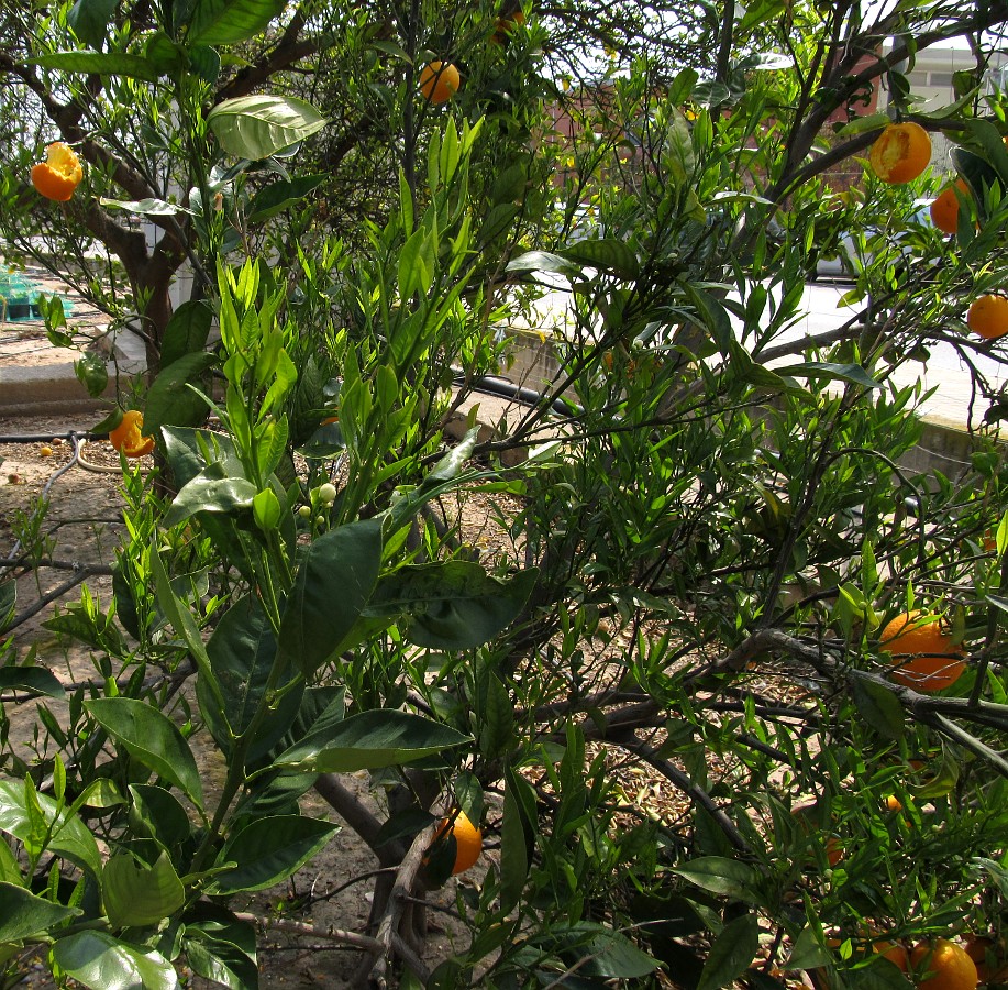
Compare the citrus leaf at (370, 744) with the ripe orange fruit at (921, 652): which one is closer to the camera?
citrus leaf
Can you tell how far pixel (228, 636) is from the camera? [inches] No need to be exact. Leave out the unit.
33
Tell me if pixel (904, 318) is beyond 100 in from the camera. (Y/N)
N
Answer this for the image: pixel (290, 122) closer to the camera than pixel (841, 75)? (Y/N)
Y
